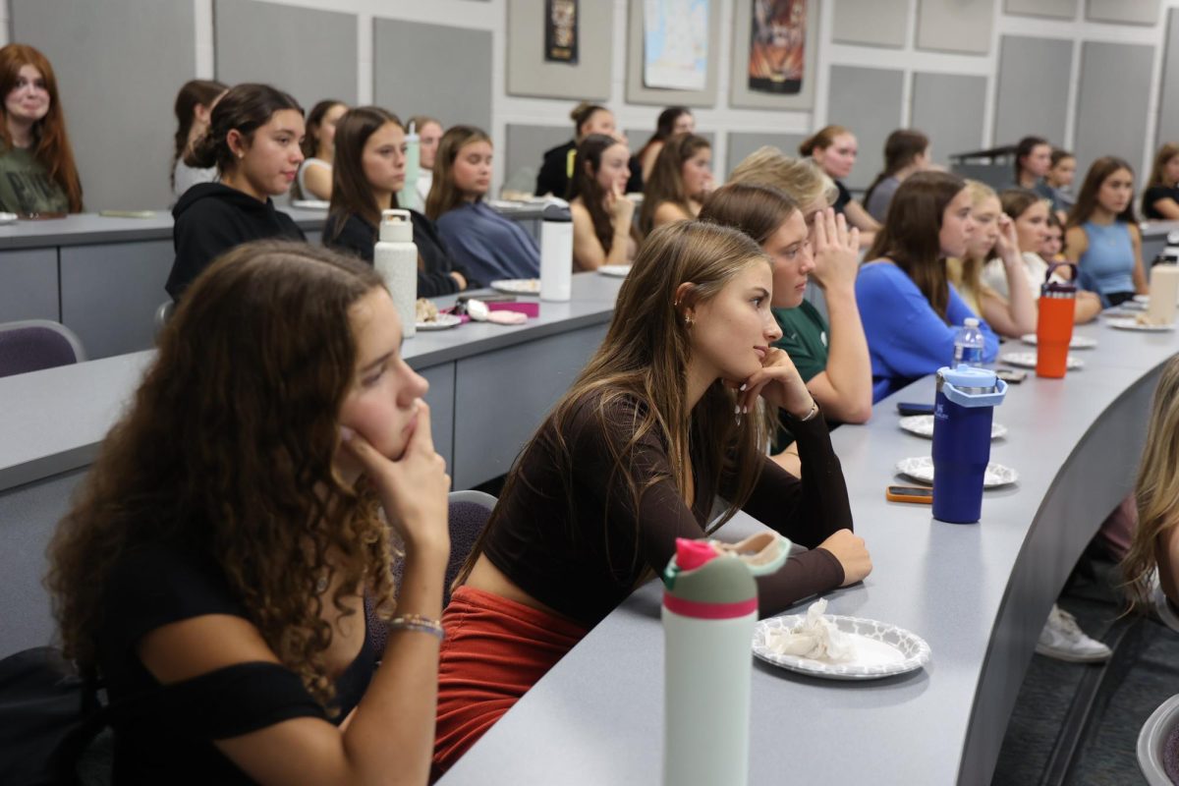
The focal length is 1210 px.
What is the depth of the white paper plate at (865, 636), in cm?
126.4
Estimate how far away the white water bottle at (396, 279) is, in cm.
266.6
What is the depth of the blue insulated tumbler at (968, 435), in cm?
171.1
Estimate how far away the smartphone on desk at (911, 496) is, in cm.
186.1
